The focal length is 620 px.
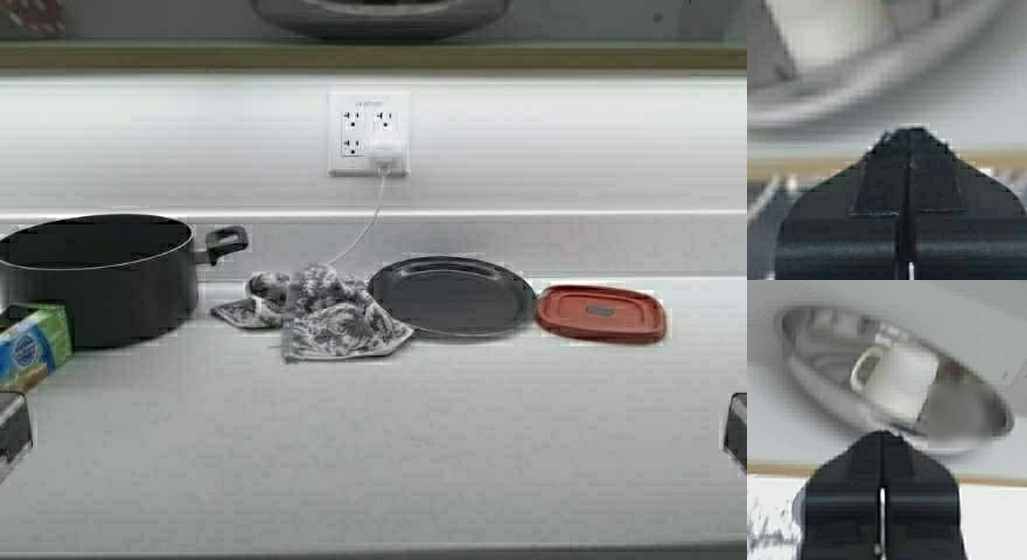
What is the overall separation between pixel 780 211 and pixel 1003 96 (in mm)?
463

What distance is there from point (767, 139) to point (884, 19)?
109 millimetres

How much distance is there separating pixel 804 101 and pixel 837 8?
9.3cm

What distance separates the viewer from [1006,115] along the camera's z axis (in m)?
0.305

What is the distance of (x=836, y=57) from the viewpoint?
0.380 m

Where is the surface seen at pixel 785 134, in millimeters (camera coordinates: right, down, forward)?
(-57, -3, 353)

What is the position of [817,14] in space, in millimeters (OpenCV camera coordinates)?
(-42, -76, 376)

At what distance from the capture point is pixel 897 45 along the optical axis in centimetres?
30.6

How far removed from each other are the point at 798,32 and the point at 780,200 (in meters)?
0.377

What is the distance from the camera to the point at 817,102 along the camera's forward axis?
1.008 ft

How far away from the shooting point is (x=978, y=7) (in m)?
0.310

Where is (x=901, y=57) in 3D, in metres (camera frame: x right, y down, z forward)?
(0.007, -0.041, 0.304)

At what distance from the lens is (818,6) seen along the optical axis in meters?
0.374

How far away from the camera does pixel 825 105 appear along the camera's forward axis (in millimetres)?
310

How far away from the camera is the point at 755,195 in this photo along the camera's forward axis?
0.879m

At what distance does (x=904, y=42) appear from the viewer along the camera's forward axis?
306mm
